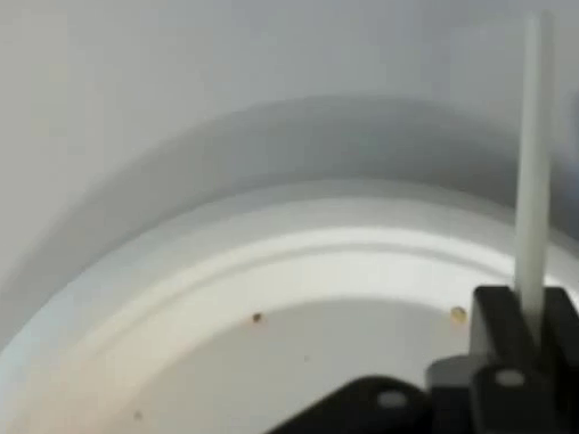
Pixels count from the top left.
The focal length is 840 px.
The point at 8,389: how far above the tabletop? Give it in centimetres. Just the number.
1.9

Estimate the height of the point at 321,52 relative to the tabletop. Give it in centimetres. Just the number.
0.0

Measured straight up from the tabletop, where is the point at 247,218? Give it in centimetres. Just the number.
1.7

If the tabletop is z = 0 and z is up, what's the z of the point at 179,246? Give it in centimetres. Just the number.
1.7

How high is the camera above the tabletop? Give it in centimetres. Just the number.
22.3

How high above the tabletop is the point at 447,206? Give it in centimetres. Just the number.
1.8

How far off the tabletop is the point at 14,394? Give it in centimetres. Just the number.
1.9

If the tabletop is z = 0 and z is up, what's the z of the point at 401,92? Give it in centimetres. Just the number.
0.0

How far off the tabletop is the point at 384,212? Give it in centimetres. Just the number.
1.8

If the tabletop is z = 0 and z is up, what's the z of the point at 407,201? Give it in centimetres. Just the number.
1.8

